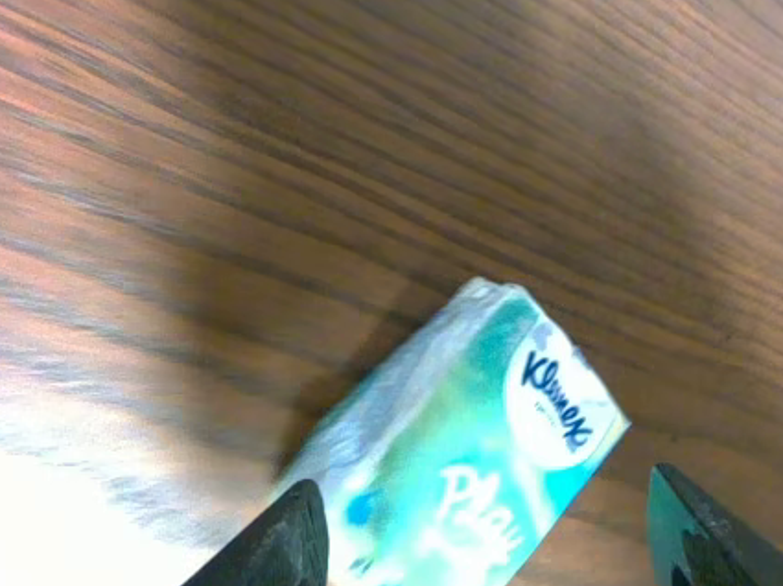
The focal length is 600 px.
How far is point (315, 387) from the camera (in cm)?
14.4
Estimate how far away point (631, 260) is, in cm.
18.6
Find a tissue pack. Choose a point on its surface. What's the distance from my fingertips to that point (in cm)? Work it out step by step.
Where the fingertips would meet: at (470, 528), depth ≈ 9.5 cm
Tissue pack: at (448, 478), depth ≈ 12.4 cm
Ahead = object depth - fingertip depth = 12.4 - 9.5 = 2.9 cm
Right of the fingertips ≈ -0.5 cm
Down from the fingertips ≈ 0.0 cm
Total distance = sqrt(ahead^2 + right^2 + down^2) = sqrt(2.9^2 + (-0.5)^2 + 0.0^2) = 2.9 cm
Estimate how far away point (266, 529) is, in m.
0.076
